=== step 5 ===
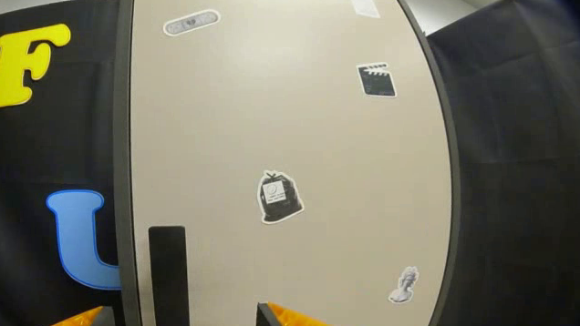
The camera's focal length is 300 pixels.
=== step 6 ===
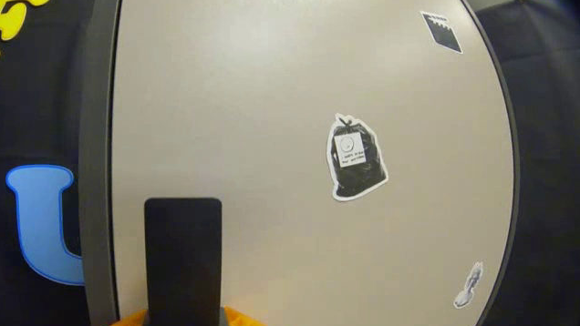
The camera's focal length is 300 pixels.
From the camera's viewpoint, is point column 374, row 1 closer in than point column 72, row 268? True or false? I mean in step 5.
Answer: true
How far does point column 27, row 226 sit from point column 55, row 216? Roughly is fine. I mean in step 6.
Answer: 6 cm
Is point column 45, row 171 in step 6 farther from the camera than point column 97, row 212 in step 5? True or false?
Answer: false
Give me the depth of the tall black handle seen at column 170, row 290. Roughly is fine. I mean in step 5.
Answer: 21 cm
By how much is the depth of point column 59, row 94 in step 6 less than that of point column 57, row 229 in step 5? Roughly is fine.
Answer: 7 cm
